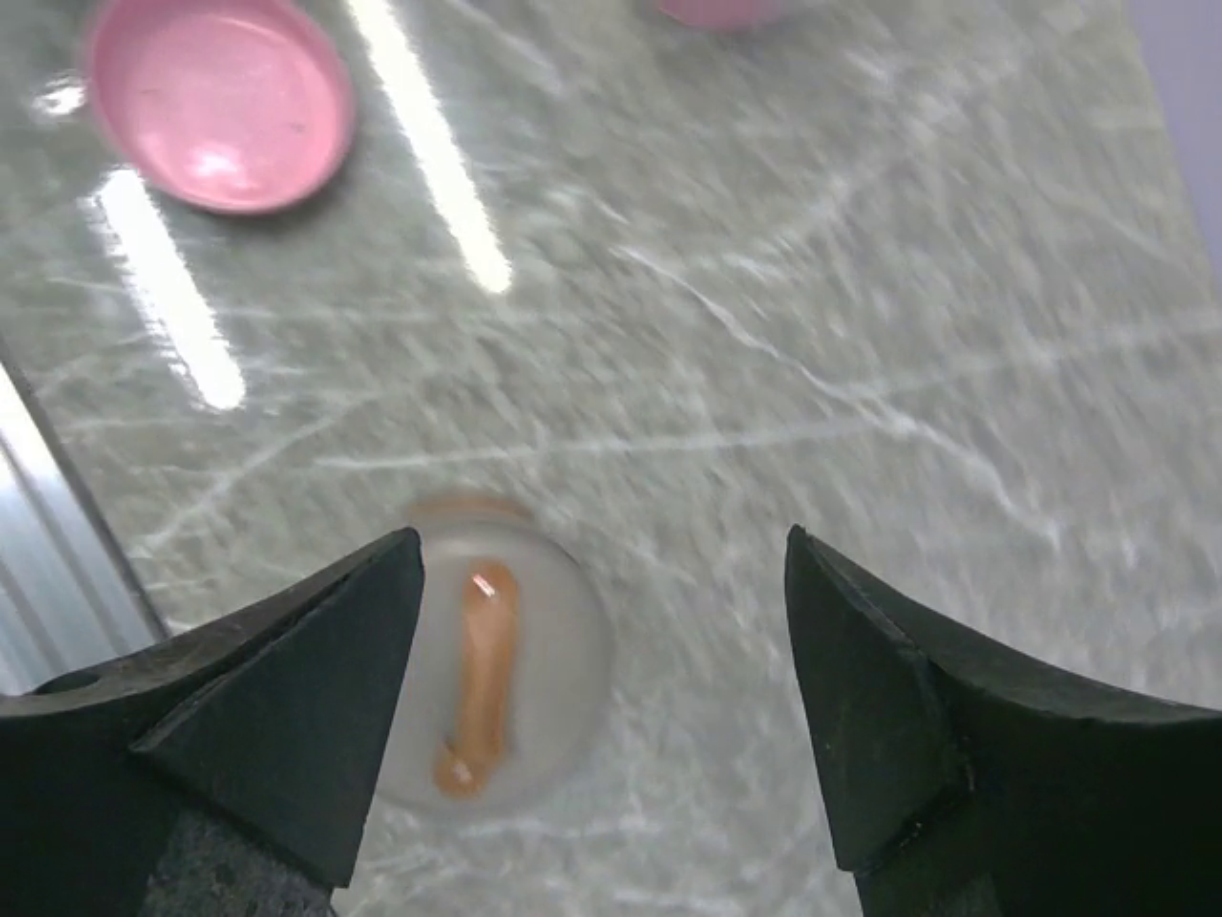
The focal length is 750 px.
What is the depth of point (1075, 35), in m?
0.496
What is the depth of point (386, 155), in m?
0.401
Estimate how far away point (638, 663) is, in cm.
44.9
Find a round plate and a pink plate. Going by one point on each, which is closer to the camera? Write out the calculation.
Round plate: at (562, 673), depth ≈ 27.1 cm
Pink plate: at (222, 96), depth ≈ 37.2 cm
Comparison: 27.1 < 37.2
Answer: round plate
